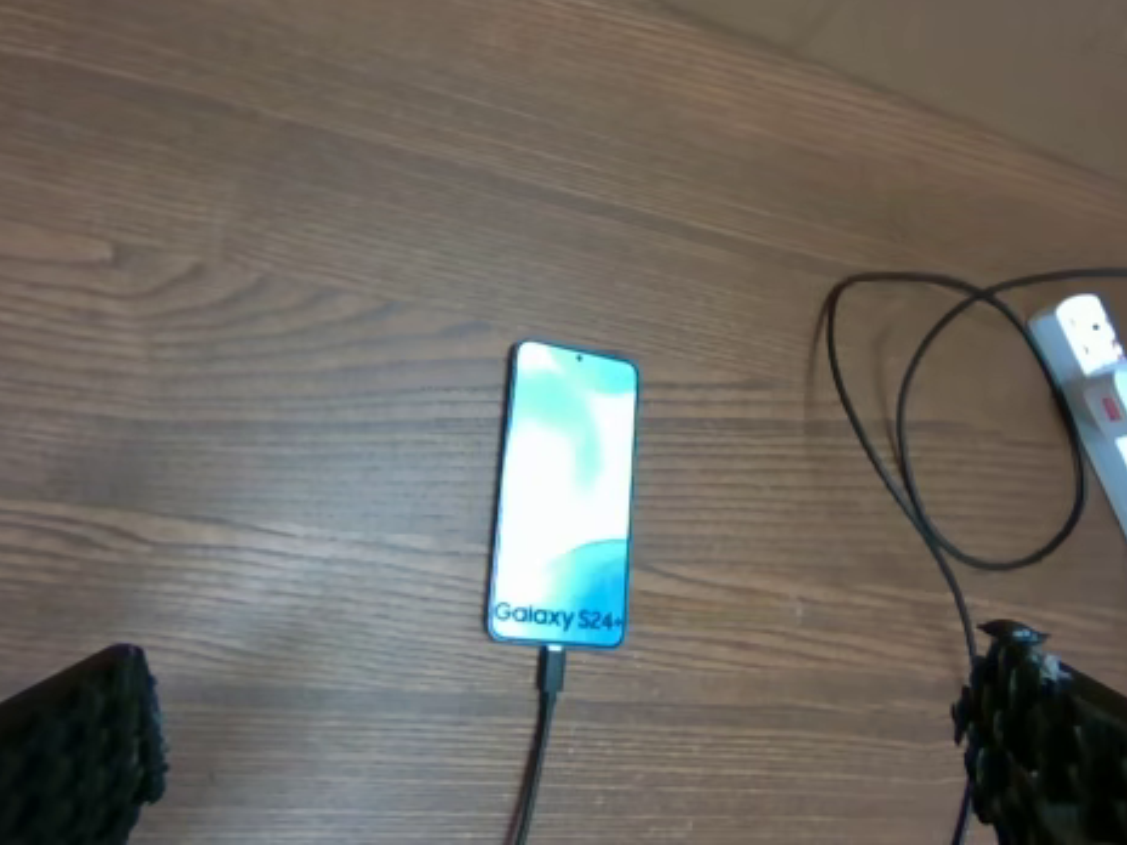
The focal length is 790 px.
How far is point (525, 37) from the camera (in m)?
0.489
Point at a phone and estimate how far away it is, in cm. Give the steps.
Position in the image: (567, 472)
Edge pixels: (555, 642), (574, 351)
Span in the image = √((574 − 555)² + (642 − 351)²) = 292 px
Physical span ≈ 15.5 cm
Depth = focal length × physical span ÷ span in the image = 790 × 15.5 ÷ 292 = 41.9 cm
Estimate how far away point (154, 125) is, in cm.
39.0
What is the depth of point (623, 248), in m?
0.479
